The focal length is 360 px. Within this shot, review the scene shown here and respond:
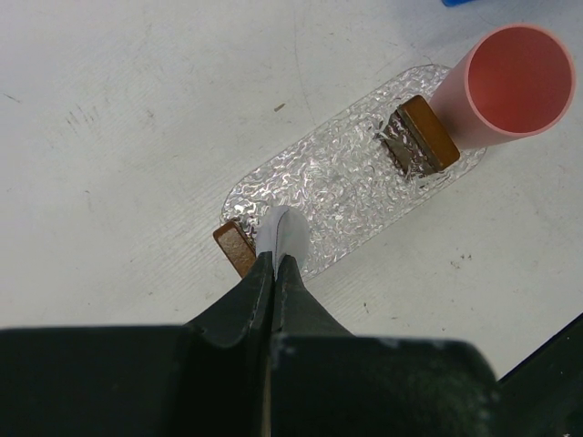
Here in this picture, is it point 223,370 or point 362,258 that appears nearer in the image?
point 223,370

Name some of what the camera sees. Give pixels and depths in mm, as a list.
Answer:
- tray (345, 187): 348 mm
- pink cup (511, 82): 291 mm

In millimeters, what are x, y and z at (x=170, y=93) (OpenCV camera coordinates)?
(-115, -126, 346)

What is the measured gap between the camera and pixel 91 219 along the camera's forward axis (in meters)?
0.342

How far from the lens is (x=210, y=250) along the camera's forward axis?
34.6 centimetres

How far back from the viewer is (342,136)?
34.9cm

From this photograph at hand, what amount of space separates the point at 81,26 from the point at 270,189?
0.796 ft

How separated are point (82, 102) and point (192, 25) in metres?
0.130

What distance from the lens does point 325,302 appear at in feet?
1.142

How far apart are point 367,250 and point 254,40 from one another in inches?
9.21

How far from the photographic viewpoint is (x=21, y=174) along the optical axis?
13.41 inches

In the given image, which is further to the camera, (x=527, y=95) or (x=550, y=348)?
(x=550, y=348)

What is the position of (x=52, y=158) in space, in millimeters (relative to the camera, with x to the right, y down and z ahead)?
(-229, -61, 342)

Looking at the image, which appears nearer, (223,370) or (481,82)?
(223,370)

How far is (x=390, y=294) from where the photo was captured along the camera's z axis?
350 mm

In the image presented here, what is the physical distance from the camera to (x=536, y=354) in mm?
353

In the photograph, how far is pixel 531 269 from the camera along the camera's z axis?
1.161 ft

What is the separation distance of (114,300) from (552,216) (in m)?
0.440
